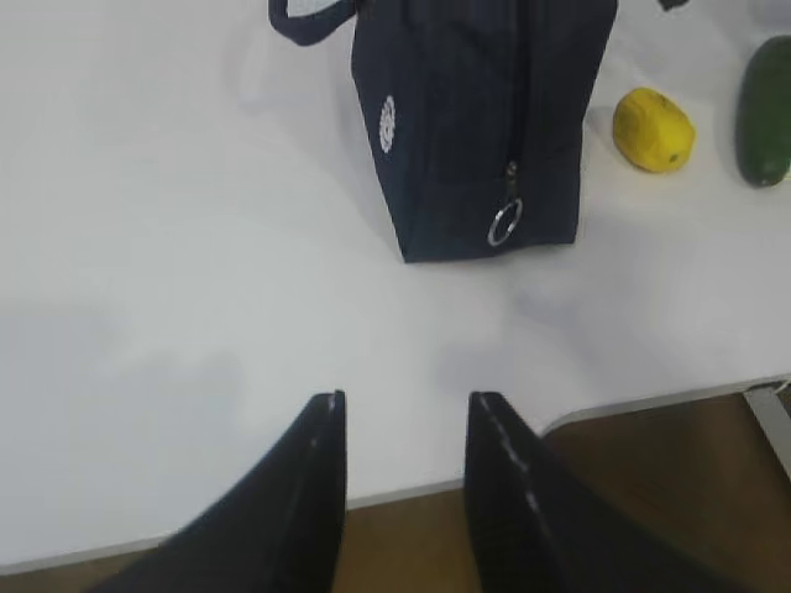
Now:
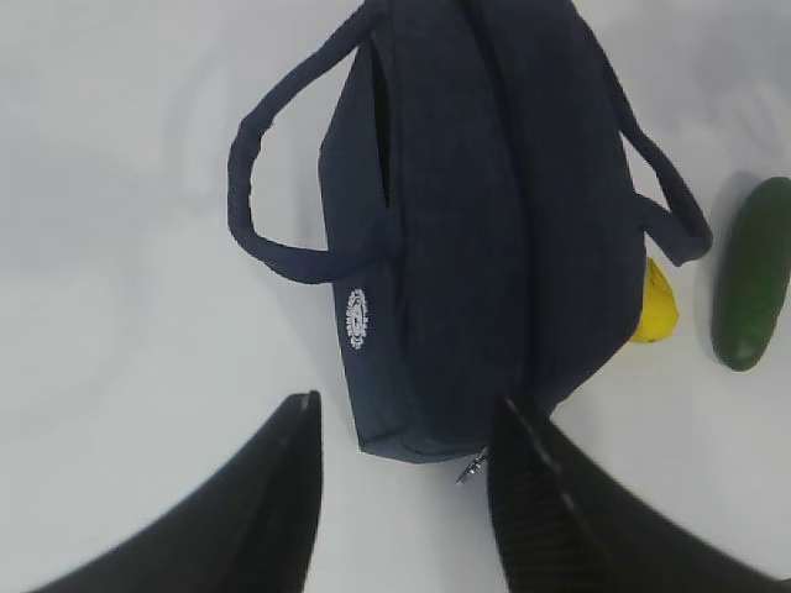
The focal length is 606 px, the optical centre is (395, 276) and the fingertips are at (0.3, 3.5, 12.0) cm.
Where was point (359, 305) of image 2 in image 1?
[389, 113]
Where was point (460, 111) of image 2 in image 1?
out of view
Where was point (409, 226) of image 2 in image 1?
out of view
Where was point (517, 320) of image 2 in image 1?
out of view
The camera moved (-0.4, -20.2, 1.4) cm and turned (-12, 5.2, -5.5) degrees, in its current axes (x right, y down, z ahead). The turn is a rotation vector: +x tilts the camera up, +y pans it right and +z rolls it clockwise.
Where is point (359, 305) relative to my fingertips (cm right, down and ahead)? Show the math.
Same point in image 1: (389, 113)
Lens distortion: small
Without the rotation = (389, 113) rotated by (12, -5.2, 5.5) degrees = (354, -37)
Parallax in y = -37 − 305 = -342 px
Pixels from centre = -37 − 276 = -313 px
Depth = (focal length × move down − pixels from centre × move ahead) / parallax = (606 × (-20.2) − (-313) × 1.4) / (-342) = (-12241.2 − (-438.2)) / (-342) = -11803 / (-342) = 34.5 cm
Right of the camera = (x − centre x) × depth / focal length = (359 − 395) × 34.5 / 606 = -2.0 cm
Down from the camera = (y − centre y) × depth / focal length = (305 − 276) × 34.5 / 606 = 1.7 cm
From the fingertips = (right, down, depth) − fingertips = (-2.0, 1.7, 34.5) − (0.3, 3.5, 12.0) = (-2.3, -1.8, 22.5) cm
Would the fingertips close on that exact spot? no
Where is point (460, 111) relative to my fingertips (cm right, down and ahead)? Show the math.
Same point in image 1: out of view, so can't triangulate
Depth ≈ 24.2 cm
Right of the camera = (x − centre x) × depth / focal length = (460 − 395) × 24.2 / 606 = 2.6 cm
Down from the camera = (y − centre y) × depth / focal length = (111 − 276) × 24.2 / 606 = -6.6 cm
From the fingertips = (right, down, depth) − fingertips = (2.6, -6.6, 24.2) − (0.3, 3.5, 12.0) = (2.3, -10.1, 12.2) cm
Would the fingertips close on that exact spot? no
